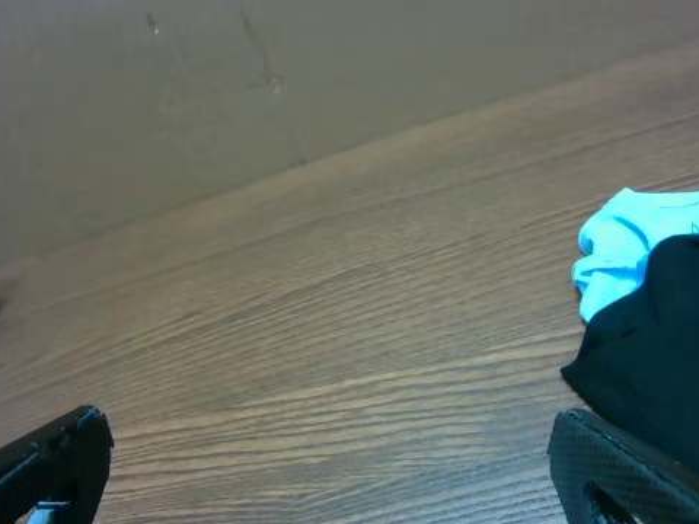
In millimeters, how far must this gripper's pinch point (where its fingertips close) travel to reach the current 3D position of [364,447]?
194

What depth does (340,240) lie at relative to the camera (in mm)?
453

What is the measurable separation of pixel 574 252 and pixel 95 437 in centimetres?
33.0

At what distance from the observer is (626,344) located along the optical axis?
0.819 feet

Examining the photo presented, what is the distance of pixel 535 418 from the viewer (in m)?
0.256

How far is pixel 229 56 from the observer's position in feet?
1.769

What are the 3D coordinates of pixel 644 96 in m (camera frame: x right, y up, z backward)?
(0.289, 0.162, -0.472)

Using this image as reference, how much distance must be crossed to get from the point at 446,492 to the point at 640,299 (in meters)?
0.154

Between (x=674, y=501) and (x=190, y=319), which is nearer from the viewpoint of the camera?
(x=674, y=501)

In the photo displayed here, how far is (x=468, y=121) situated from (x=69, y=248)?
0.586m

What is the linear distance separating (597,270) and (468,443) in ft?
0.445

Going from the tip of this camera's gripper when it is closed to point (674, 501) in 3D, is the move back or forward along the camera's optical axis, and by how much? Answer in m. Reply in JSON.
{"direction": "back", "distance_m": 0.030}

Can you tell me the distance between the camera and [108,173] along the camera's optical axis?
0.622 m

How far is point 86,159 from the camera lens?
0.610m

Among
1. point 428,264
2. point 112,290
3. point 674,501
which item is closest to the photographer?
point 674,501

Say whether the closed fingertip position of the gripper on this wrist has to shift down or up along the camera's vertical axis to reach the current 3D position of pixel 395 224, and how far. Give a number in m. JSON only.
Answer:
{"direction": "up", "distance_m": 0.069}

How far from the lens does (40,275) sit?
2.080 ft

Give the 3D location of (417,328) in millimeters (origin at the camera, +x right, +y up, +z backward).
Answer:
(47, -46, -334)

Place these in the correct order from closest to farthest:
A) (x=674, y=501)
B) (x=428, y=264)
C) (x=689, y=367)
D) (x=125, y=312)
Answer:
1. (x=674, y=501)
2. (x=689, y=367)
3. (x=428, y=264)
4. (x=125, y=312)

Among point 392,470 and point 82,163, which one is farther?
point 82,163

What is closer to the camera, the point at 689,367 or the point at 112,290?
the point at 689,367

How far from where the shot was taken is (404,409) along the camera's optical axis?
0.286 m

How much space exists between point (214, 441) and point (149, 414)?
0.243 ft

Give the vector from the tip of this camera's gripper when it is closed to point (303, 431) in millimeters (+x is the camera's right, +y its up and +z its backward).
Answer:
(-25, -73, -202)

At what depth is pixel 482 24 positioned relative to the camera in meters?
0.527

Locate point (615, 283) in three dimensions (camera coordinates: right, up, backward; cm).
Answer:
(16.1, -1.3, -29.2)

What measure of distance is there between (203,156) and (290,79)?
0.155m
